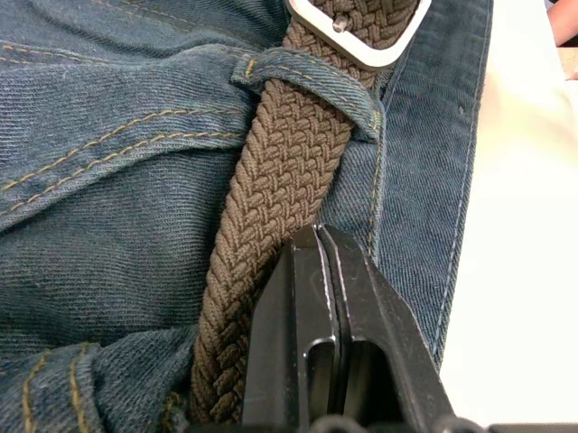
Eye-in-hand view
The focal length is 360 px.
Q: What's the camera's distance to the spot at pixel (84,361) in m? Format: JSON
A: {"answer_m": 0.066}
Q: Of the spot at pixel (527,32) and the spot at pixel (216,249), which has the smaller depth? Format: JSON
A: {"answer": "spot at pixel (216,249)"}
Q: is the spot at pixel (485,398) more distant from the lens than the spot at pixel (100,24)
Format: JSON
A: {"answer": false}
Q: Along the viewing direction, how far away is the spot at pixel (18,47) in m? Format: JSON
A: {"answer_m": 0.105}
Q: What's the length of the vector from the spot at pixel (100,24) to the spot at pixel (84,361) in m? Format: JSON
A: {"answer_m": 0.111}
Q: Does the spot at pixel (176,327) sit beyond the 0.2 m mark from the camera? Format: JSON
A: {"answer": false}
Q: What's the straight distance from the spot at pixel (18,47) over to the spot at pixel (527,32) in m? Format: JSON
A: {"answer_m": 0.247}
